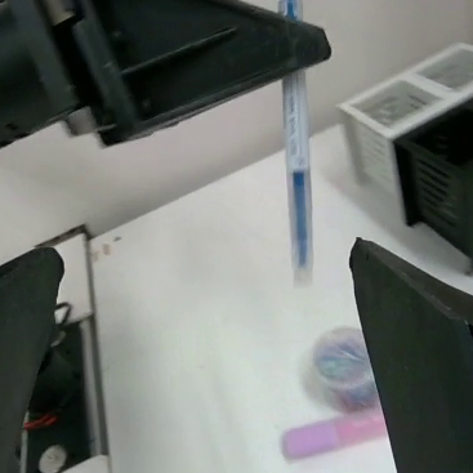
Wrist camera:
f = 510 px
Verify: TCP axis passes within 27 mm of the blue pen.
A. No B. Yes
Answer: A
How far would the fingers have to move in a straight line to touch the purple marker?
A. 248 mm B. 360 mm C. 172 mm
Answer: B
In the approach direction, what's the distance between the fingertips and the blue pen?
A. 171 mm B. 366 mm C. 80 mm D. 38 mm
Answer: C
